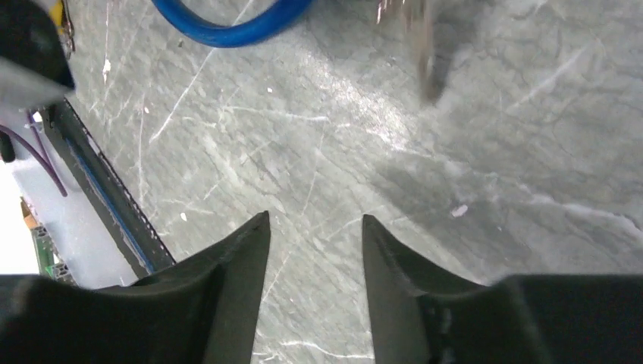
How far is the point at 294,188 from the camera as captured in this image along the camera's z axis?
213 millimetres

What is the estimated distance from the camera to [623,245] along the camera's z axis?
11.7 cm

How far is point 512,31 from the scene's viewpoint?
11.9 centimetres

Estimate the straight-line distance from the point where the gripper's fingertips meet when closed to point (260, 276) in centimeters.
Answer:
3.7

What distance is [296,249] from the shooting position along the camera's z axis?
228mm

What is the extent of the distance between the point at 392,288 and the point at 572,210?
0.10 meters

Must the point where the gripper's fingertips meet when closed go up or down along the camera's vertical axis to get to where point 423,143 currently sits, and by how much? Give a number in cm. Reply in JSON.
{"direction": "up", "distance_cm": 3.6}

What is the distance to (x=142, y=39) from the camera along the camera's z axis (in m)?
0.28

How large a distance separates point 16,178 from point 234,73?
100.6 centimetres

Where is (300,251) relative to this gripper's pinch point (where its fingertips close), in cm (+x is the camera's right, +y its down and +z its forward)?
(-1.3, 3.0, 7.7)

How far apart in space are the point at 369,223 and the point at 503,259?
6.4 centimetres

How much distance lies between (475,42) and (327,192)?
0.11 meters

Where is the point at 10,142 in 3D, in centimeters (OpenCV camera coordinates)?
(-73.1, -8.6, 75.1)

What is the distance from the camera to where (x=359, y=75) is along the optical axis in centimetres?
16.3

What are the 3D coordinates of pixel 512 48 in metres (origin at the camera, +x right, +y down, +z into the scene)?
(0.069, -0.049, 0.121)

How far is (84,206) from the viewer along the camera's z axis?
521 mm

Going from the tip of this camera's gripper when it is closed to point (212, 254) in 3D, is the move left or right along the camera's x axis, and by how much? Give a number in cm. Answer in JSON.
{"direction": "left", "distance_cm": 2.8}

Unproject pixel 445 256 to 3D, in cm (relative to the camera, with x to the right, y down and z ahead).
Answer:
(5.8, 3.7, 16.1)

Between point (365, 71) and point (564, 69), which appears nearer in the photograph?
point (564, 69)

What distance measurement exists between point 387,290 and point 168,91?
0.27 meters

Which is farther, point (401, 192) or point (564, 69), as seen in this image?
point (401, 192)

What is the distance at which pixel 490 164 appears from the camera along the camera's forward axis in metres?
0.14

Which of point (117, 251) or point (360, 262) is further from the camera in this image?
point (117, 251)

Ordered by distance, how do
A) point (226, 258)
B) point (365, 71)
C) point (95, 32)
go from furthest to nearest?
point (95, 32) > point (365, 71) > point (226, 258)

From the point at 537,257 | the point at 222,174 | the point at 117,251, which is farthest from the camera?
the point at 117,251

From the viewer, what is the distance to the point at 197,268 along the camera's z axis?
84 millimetres

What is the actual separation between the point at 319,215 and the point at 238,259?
0.377 feet
